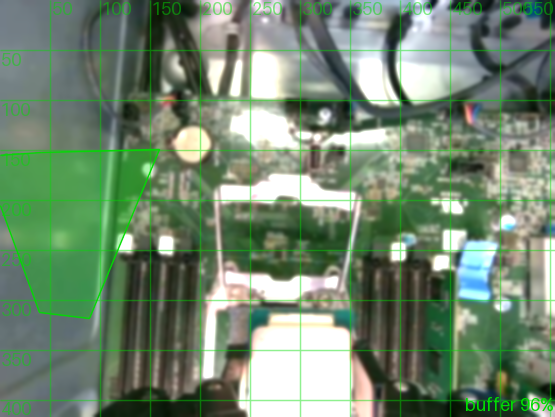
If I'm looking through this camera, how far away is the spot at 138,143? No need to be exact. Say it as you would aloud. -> Twenty centimetres
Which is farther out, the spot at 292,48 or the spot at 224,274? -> The spot at 292,48
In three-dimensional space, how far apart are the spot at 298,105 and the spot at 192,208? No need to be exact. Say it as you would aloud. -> Eight centimetres
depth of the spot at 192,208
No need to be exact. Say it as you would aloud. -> Nineteen centimetres
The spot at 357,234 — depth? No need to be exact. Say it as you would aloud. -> Nineteen centimetres
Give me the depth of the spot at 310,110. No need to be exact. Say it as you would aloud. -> Twenty centimetres
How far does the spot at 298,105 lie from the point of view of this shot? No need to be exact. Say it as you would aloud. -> Twenty centimetres
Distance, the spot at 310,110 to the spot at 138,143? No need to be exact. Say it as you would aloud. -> Ten centimetres
